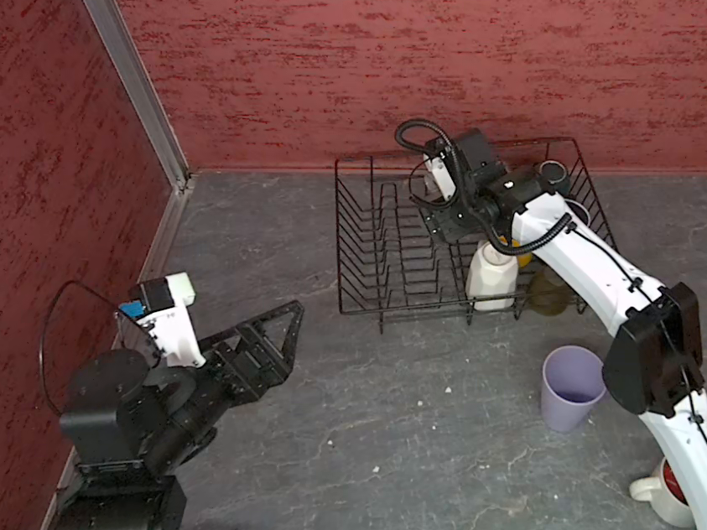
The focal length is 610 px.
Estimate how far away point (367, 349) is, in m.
0.986
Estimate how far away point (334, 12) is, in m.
0.986
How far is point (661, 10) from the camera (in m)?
0.993
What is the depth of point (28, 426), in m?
0.823
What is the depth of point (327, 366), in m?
0.966
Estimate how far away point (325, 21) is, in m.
1.003
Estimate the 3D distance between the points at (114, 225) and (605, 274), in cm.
83.7
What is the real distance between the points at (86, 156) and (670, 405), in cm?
91.2
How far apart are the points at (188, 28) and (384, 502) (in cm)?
82.1
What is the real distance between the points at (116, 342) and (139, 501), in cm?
67.3
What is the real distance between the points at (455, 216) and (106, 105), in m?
0.624
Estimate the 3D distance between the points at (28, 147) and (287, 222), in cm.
43.5
